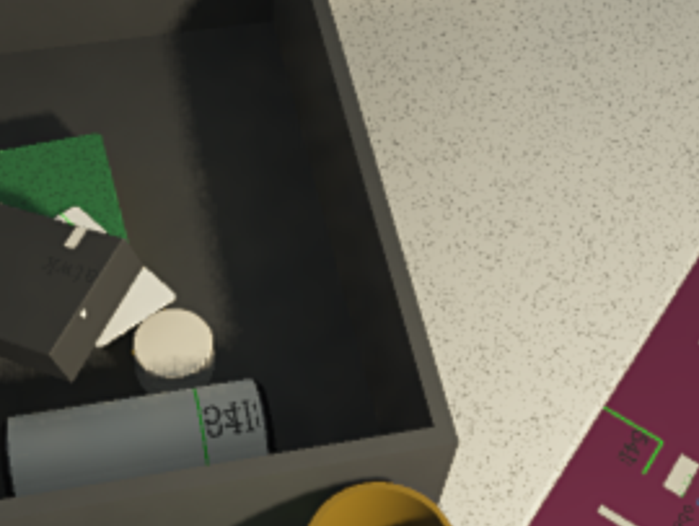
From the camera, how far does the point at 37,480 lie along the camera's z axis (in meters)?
0.623

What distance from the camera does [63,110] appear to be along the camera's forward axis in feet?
2.657

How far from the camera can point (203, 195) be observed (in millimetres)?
781

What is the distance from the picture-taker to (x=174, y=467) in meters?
0.636

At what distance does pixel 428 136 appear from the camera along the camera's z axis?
0.824m

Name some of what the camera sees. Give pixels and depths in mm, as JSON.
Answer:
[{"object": "can", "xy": [135, 436], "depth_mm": 633}]

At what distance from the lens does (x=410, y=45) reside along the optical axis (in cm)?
86.5
